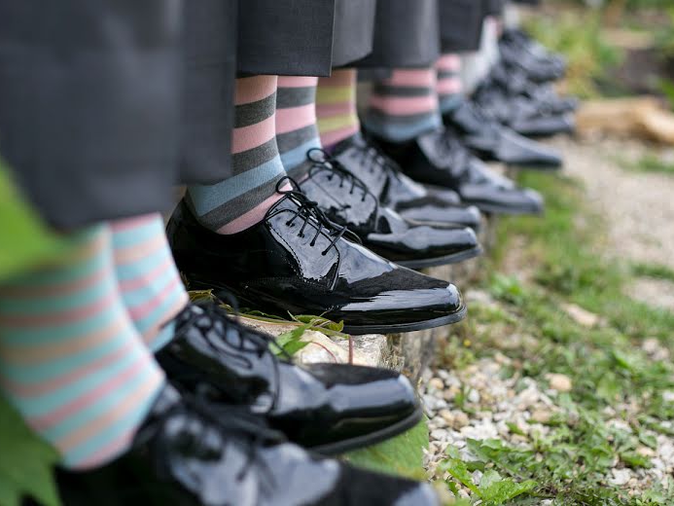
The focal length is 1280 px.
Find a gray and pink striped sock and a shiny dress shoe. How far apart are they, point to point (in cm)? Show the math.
Gray and pink striped sock: at (246, 163), depth ~ 112.8 cm
Shiny dress shoe: at (310, 272), depth ~ 113.3 cm
Offset in the image plane ~ 11.2 cm
Depth offset = 113.3 - 112.8 = 0.5 cm
Total distance = sqrt(offset in the image plane**2 + depth offset**2) = sqrt(11.2**2 + 0.5**2) = 11.2 cm
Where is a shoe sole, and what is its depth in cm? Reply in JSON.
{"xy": [346, 329], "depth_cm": 114.4}
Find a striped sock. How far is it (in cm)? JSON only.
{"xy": [72, 353], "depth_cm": 85.0}
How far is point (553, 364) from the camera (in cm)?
143.2
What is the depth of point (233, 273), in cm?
115.3
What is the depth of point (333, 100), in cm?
140.6
